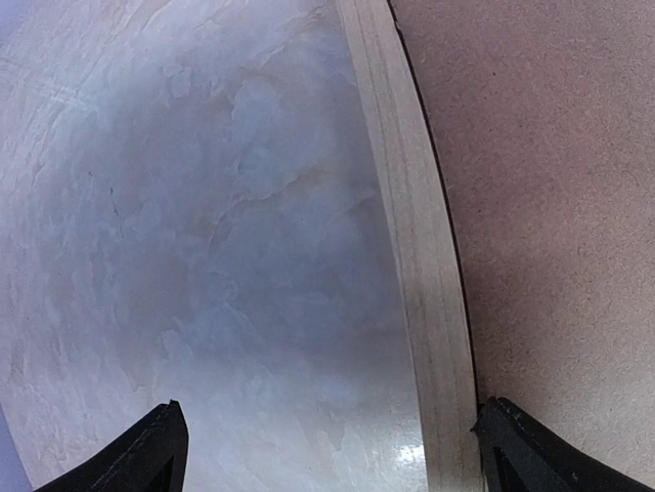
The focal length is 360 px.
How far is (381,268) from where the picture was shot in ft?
0.425

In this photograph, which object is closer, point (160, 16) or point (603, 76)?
point (603, 76)

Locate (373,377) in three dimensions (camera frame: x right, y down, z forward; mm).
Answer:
(17, 49, 130)

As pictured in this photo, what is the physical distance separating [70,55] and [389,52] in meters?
0.257

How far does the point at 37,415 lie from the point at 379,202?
1.080 feet

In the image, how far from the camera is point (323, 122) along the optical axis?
13.7 cm

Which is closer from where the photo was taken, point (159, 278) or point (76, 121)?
point (159, 278)

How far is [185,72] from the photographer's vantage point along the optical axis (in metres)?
0.161

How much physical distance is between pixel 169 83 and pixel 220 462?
19.6 cm

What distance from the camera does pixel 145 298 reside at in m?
0.166

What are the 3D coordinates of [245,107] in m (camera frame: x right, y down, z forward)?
(-0.037, -0.061, 0.149)

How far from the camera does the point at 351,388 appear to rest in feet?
0.435

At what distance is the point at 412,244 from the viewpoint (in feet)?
0.337

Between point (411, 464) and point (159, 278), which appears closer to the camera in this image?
point (411, 464)

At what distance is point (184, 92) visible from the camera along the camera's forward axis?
0.526 feet

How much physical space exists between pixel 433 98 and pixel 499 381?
95mm

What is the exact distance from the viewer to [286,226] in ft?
0.464

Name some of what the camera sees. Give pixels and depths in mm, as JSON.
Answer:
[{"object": "board", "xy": [553, 205], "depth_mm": 97}]
